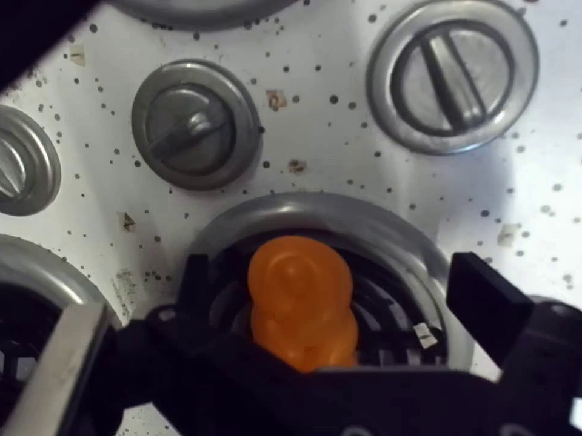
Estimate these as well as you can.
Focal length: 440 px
<question>is there an orange rounded toy here</question>
<answer>yes</answer>
